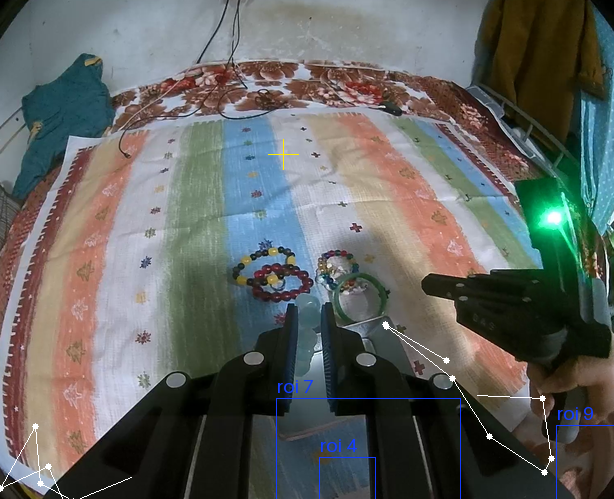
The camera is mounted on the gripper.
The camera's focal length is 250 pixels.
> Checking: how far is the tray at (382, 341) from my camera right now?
Approximately 256 mm
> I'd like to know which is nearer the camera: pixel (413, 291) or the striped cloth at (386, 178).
Pixel (413, 291)
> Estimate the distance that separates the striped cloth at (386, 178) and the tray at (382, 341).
Approximately 353 mm
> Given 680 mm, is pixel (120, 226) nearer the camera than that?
Yes
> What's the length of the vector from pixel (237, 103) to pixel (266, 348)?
Approximately 775 mm
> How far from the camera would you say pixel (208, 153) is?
Approximately 493 mm
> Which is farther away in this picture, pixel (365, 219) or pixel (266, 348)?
Pixel (365, 219)
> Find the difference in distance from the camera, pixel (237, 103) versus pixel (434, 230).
Approximately 238 mm
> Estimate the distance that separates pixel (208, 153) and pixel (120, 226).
Approximately 249 mm
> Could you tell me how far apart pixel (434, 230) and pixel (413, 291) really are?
Approximately 149 mm
